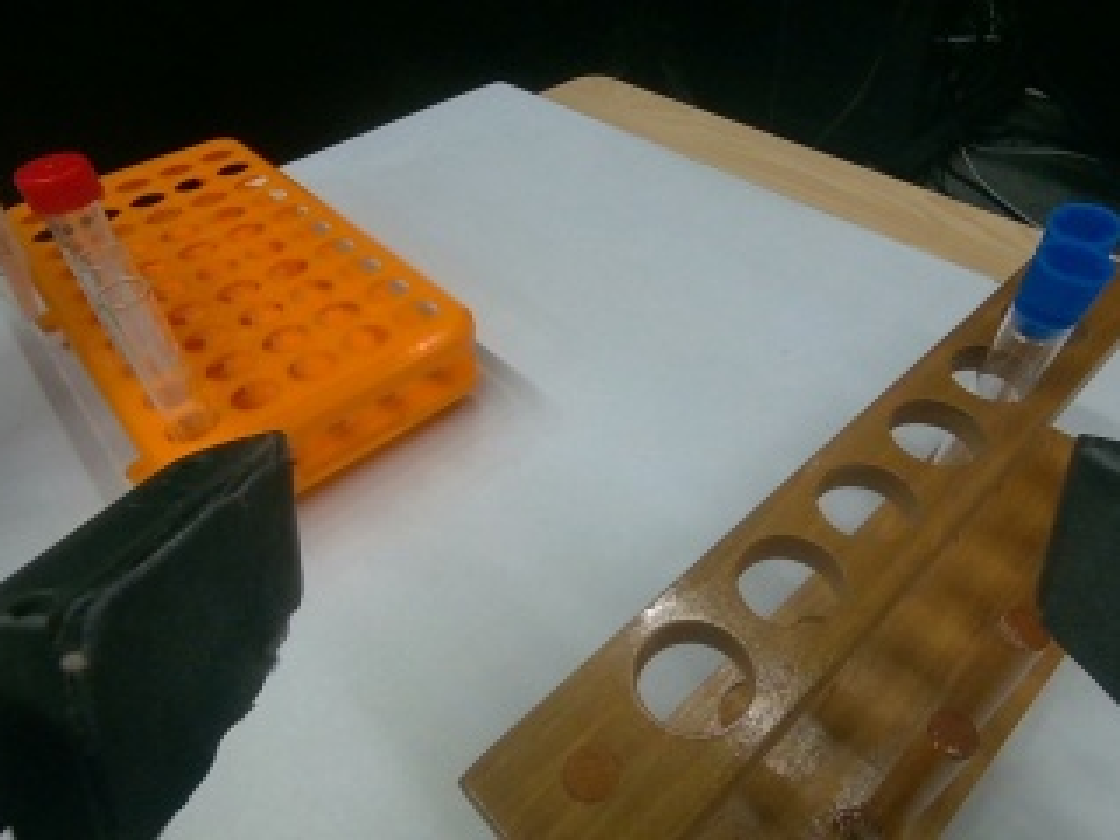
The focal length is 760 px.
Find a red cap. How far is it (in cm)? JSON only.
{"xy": [57, 183], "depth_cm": 22.4}
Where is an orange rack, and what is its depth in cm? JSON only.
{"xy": [327, 341], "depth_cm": 28.7}
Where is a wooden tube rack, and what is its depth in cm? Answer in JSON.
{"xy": [831, 740], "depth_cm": 20.4}
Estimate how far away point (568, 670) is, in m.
0.24
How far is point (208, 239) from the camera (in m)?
0.34
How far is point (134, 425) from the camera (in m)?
0.26
